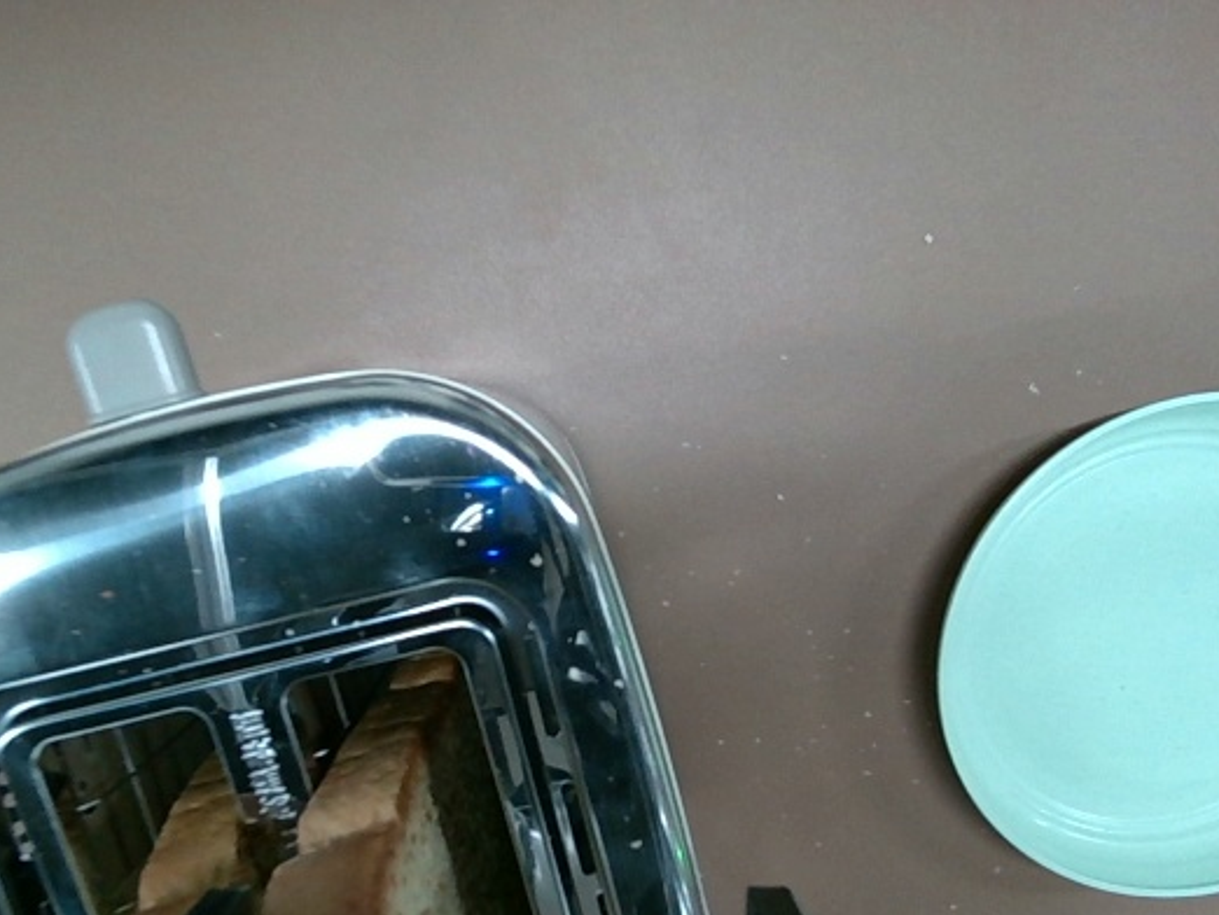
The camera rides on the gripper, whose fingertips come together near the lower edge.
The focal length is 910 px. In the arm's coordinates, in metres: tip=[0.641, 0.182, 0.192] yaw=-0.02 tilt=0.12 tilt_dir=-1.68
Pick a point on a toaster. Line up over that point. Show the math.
Toaster: pixel (194, 582)
Where the gripper would land: (508, 855)
Error right in the picture: about -0.056 m
Error up in the picture: about 0.059 m
Picture right, in the arm's axes = (cos(yaw), sin(yaw)) = (cos(-0.02), sin(-0.02)) = (1.000, -0.020)
Picture up, in the arm's axes = (-sin(yaw), cos(yaw)) = (0.020, 1.000)
Move = error right * picture right + error up * picture up = -0.056 * (1.000, -0.020) + 0.059 * (0.020, 1.000) = (-0.055, 0.060) m
Goal = tip + move = (0.641, 0.182) + (-0.055, 0.060) = (0.586, 0.242) m
Length of the move = sqrt((-0.055)^2 + 0.060^2) = 0.081 m
Lined up before moving (within 0.02 m)? 0.081 >= 0.02, so no
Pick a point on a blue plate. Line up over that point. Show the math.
Blue plate: pixel (1119, 643)
Where the gripper would land: (508, 855)
Error right in the picture: about 0.232 m
Error up in the picture: about -0.012 m, after correcting for the viewing angle (in raw pixels, the point is above the landing spot)
Picture right, in the arm's axes = (cos(yaw), sin(yaw)) = (cos(-0.02), sin(-0.02)) = (1.000, -0.020)
Picture up, in the arm's axes = (-sin(yaw), cos(yaw)) = (0.020, 1.000)
Move = error right * picture right + error up * picture up = 0.232 * (1.000, -0.020) + (-0.012) * (0.020, 1.000) = (0.232, -0.017) m
Goal = tip + move = (0.641, 0.182) + (0.232, -0.017) = (0.873, 0.165) m
Length of the move = sqrt(0.232^2 + (-0.017)^2) = 0.233 m
Lined up before moving (within 0.02 m)? 0.233 >= 0.02, so no
